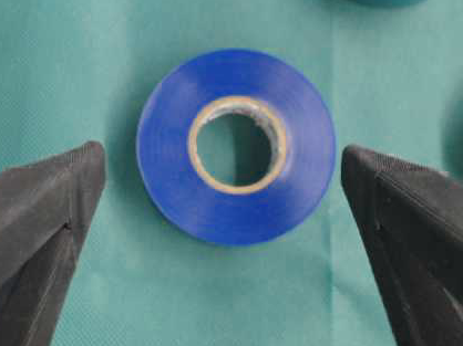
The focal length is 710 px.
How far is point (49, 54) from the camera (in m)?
0.277
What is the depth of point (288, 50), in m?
0.287
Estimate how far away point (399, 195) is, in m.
0.127
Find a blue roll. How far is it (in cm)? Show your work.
Position in the image: (230, 81)
Edge pixels: (137, 147), (335, 147)
Span in the image = 335 - 137 = 198 px
Real span ≈ 7.3 cm
Depth = focal length * real span / span in the image = 710 * 7.3 / 198 = 26.2 cm
